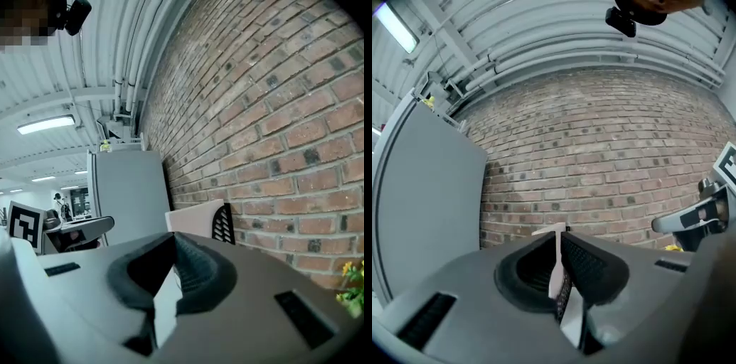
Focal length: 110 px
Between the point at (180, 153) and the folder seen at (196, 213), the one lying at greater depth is the point at (180, 153).
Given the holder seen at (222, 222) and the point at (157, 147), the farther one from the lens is the point at (157, 147).
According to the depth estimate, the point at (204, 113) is 18 inches from the camera.
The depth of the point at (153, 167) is 31 inches.
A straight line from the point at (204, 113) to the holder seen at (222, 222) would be 19 inches long.
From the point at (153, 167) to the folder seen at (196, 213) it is 22 inches.
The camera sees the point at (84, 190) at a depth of 115 inches.
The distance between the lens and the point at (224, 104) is 14 inches.
